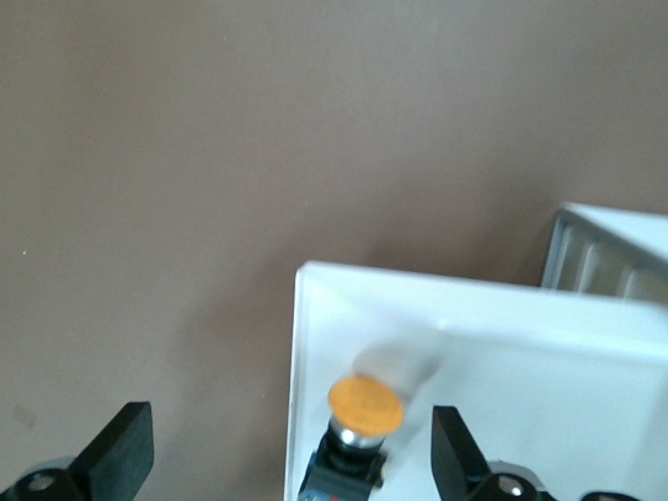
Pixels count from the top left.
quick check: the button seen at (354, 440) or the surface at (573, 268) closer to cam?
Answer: The button seen at (354, 440)
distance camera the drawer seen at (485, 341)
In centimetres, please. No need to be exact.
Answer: 21 centimetres
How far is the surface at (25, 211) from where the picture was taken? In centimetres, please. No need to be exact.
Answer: 51 centimetres
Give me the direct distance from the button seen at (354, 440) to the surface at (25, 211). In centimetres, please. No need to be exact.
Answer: 46 centimetres
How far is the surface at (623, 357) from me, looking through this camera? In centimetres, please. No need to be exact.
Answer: 21 centimetres
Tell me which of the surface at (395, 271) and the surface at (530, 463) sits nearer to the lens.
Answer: The surface at (530, 463)
